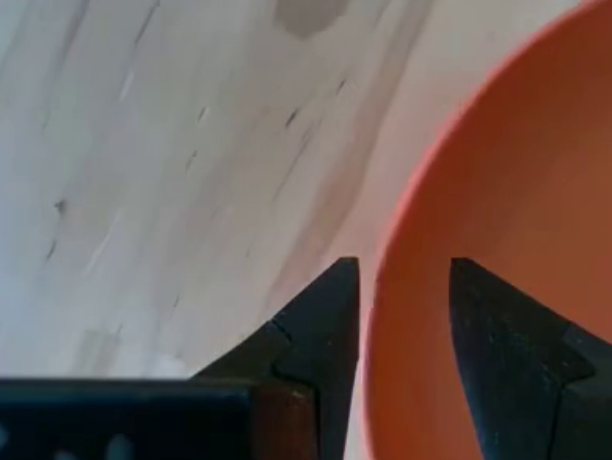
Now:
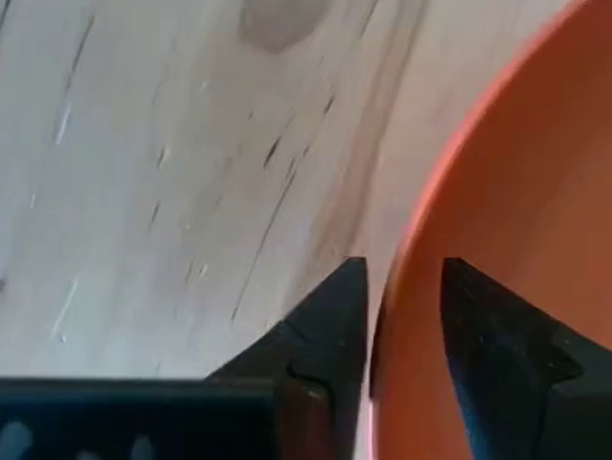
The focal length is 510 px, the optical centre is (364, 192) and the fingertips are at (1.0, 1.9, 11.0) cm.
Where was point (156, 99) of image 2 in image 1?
[202, 68]
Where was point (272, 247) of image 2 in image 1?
[284, 199]
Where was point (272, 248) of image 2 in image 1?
[283, 201]
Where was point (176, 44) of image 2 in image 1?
[222, 25]
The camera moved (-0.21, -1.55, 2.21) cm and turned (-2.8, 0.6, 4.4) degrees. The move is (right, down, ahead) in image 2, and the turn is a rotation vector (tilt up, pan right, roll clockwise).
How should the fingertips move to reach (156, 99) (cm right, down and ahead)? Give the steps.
Same point in image 1: (202, 68)
Lens distortion: small
With the camera's turn undone = (202, 68) rotated by (2.8, -0.6, -4.4) degrees = (184, 54)
Shift in y = 54 - 99 = -45 px
Pixels from centre = 54 - 192 = -138 px
Depth = (focal length × move down - pixels from centre × move ahead) / shift = (510 × (-1.55) - (-138) × 2.21) / (-45) = (-790.5 - (-304.98)) / (-45) = -485.52 / (-45) = 10.8 cm
Right of the camera = (x - centre x) × depth / focal length = (156 - 364) × 10.8 / 510 = -4.4 cm
Down from the camera = (y - centre y) × depth / focal length = (99 - 192) × 10.8 / 510 = -2.0 cm
From the fingertips = (right, down, depth) - fingertips = (-4.4, -2.0, 10.8) - (1.0, 1.9, 11.0) = (-5.4, -3.9, -0.2) cm
Between the fingers? no
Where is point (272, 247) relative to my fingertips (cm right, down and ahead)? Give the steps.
Same point in image 1: (284, 199)
Lens distortion: small
With the camera's turn undone = (284, 199) rotated by (2.8, -0.6, -4.4) degrees = (278, 180)
Shift in y = 180 - 247 = -67 px
Pixels from centre = 180 - 192 = -12 px
Depth = (focal length × move down - pixels from centre × move ahead) / shift = (510 × (-1.55) - (-12) × 2.21) / (-67) = (-790.5 - (-26.52)) / (-67) = -763.98 / (-67) = 11.4 cm
Right of the camera = (x - centre x) × depth / focal length = (272 - 364) × 11.4 / 510 = -2.1 cm
Down from the camera = (y - centre y) × depth / focal length = (247 - 192) × 11.4 / 510 = 1.2 cm
From the fingertips = (right, down, depth) - fingertips = (-2.1, 1.2, 11.4) - (1.0, 1.9, 11.0) = (-3.1, -0.7, 0.4) cm
Between the fingers? maybe
